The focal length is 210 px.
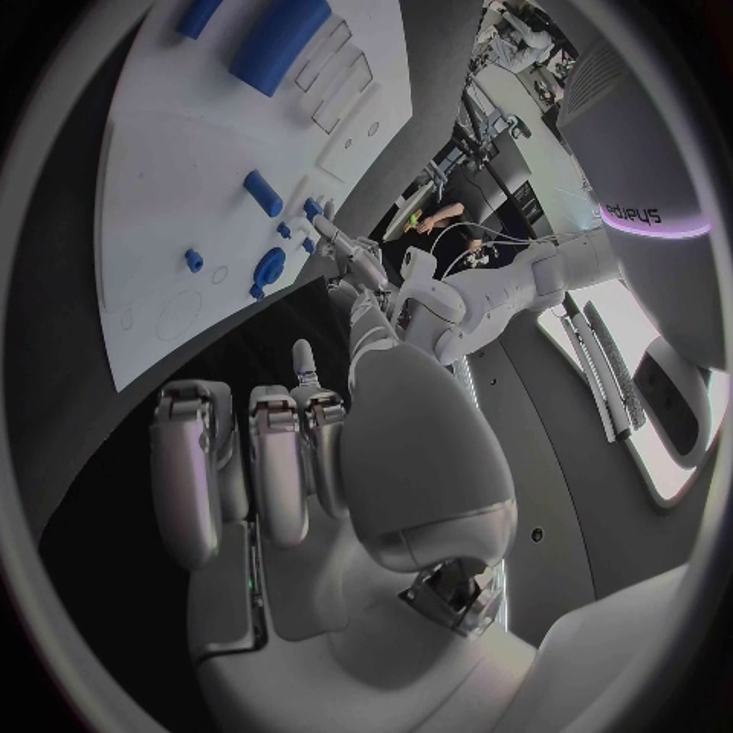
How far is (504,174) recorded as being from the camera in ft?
3.24

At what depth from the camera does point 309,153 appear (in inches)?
7.17

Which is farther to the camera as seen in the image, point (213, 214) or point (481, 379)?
point (481, 379)

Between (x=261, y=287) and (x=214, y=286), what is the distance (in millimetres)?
99

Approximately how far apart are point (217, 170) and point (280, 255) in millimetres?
187

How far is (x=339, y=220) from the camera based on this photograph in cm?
42.7

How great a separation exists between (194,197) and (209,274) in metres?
0.10

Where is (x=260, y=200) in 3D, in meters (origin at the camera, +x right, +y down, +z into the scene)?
(-0.082, -0.108, 0.137)

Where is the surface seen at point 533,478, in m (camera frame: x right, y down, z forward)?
(1.234, 0.649, 1.076)

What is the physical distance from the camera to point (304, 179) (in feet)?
0.69

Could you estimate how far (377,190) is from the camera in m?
0.46

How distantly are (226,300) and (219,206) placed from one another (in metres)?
0.15

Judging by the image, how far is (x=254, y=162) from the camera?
128 mm

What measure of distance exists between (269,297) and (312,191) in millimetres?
230

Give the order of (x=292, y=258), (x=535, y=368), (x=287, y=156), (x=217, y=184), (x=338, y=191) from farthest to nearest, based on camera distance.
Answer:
(x=535, y=368) > (x=292, y=258) > (x=338, y=191) > (x=287, y=156) > (x=217, y=184)

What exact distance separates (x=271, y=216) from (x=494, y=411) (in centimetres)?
212.7

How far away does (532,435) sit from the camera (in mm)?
1252

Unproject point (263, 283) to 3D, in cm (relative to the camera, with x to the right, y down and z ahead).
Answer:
(-15.3, -10.4, 29.6)

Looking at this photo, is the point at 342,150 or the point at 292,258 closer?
the point at 342,150

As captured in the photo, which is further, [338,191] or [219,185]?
[338,191]

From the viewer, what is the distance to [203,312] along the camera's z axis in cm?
22.0

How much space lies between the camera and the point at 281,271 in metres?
0.31

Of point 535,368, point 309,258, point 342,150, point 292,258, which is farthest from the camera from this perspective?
point 535,368
